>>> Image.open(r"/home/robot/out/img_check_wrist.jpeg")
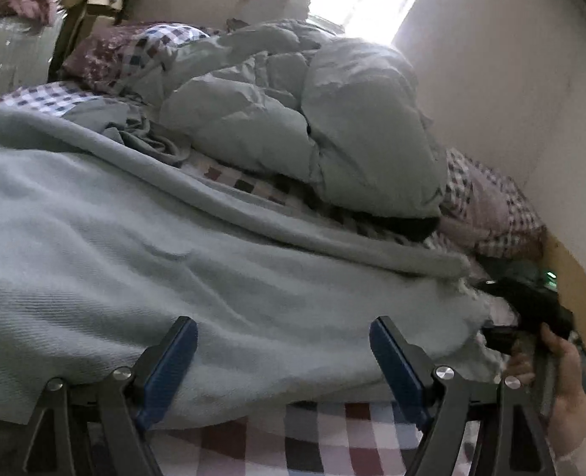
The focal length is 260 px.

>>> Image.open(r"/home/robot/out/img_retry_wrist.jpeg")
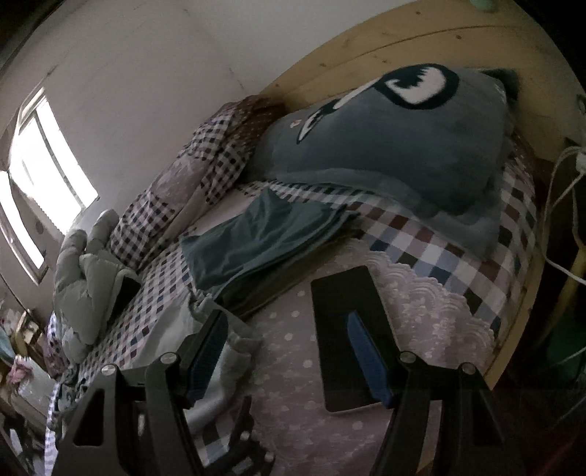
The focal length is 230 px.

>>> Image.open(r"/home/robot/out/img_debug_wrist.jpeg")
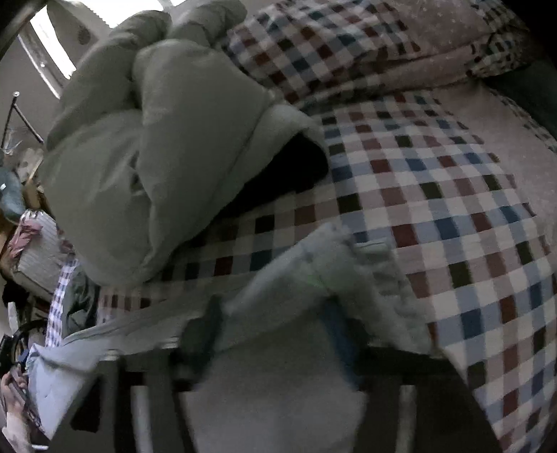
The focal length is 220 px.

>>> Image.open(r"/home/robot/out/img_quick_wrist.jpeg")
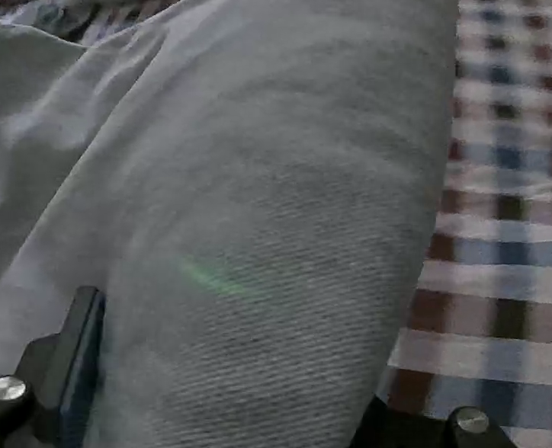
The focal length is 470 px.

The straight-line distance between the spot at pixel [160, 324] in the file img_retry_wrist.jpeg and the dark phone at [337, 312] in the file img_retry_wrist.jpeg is 11 inches.
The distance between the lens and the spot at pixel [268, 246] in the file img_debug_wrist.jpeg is 9 inches.
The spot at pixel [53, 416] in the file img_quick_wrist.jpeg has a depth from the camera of 3 inches.
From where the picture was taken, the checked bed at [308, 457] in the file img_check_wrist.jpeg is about 5 inches away.
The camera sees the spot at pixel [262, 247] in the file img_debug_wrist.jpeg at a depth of 9 inches.
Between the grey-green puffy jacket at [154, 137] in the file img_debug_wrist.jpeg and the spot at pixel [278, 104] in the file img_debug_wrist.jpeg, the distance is 6 inches.
